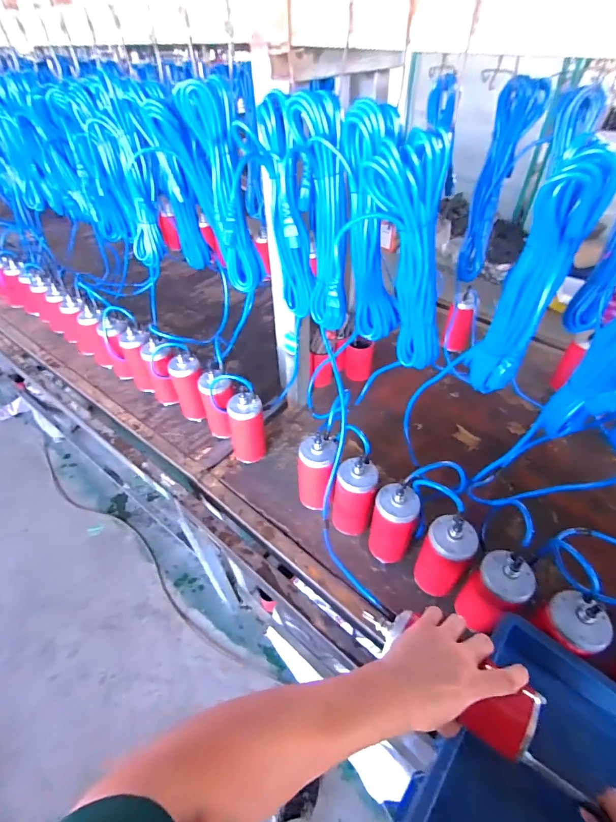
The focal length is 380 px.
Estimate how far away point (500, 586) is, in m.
0.58
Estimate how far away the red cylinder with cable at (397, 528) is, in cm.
71.4
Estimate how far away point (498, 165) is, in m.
0.73
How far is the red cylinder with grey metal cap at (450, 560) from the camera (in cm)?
66.9
